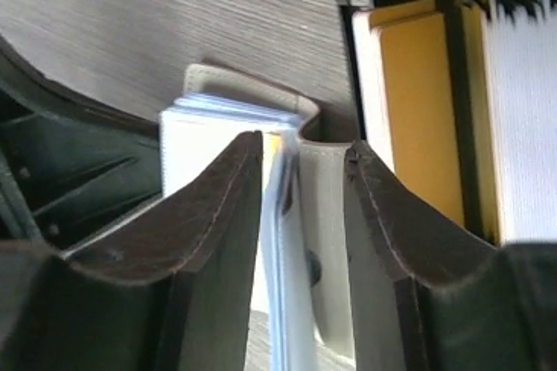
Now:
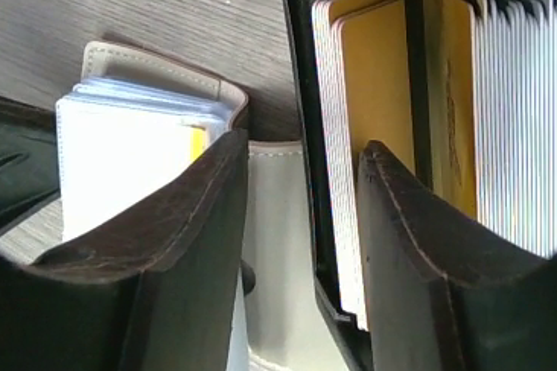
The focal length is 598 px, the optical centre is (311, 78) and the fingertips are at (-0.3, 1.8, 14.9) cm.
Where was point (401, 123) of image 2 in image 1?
[443, 124]
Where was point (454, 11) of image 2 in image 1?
[477, 19]
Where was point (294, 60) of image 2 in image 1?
[349, 70]
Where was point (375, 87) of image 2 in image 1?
[417, 90]
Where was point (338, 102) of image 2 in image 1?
[379, 103]
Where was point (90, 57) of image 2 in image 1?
[190, 77]
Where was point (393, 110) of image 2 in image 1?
[435, 111]
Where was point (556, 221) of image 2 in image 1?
out of view
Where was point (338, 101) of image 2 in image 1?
[379, 102]
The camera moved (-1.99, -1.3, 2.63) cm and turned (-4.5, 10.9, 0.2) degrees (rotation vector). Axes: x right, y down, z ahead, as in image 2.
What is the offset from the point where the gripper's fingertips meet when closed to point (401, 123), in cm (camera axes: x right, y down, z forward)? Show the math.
Same point in image 1: (443, 124)
Lens distortion: small
With the camera's turn undone = (443, 124) rotated by (4.5, -10.9, -0.2) degrees = (327, 76)
Parallax in x = 327 - 401 = -74 px
Pixels from centre = 327 - 311 = 16 px
Depth = (focal length · move right - pixels from centre · move ahead) / parallax = (598 · (-1.99) - 16 · 2.63) / (-74) = (-1190.02 - 42.08) / (-74) = -1232.1 / (-74) = 16.6 cm
Right of the camera = (x - centre x) · depth / focal length = (401 - 311) · 16.6 / 598 = 2.5 cm
Down from the camera = (y - centre y) · depth / focal length = (123 - 78) · 16.6 / 598 = 1.2 cm
From the fingertips = (right, down, depth) - fingertips = (2.5, 1.2, 16.6) - (-0.3, 1.8, 14.9) = (2.8, -0.6, 1.7) cm
Is that point where the fingertips would close? maybe
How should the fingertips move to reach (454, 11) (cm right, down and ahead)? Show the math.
Same point in image 1: (477, 19)
Lens distortion: small
With the camera's turn undone = (477, 19) rotated by (4.5, -10.9, -0.2) degrees = (360, -27)
Parallax in x = 360 - 454 = -94 px
Pixels from centre = 360 - 311 = 49 px
Depth = (focal length · move right - pixels from centre · move ahead) / parallax = (598 · (-1.99) - 49 · 2.63) / (-94) = (-1190.02 - 128.87) / (-94) = -1318.89 / (-94) = 14.0 cm
Right of the camera = (x - centre x) · depth / focal length = (454 - 311) · 14.0 / 598 = 3.3 cm
Down from the camera = (y - centre y) · depth / focal length = (11 - 78) · 14.0 / 598 = -1.6 cm
From the fingertips = (right, down, depth) - fingertips = (3.3, -1.6, 14.0) - (-0.3, 1.8, 14.9) = (3.6, -3.4, -0.9) cm
Is that point where the fingertips would close? no
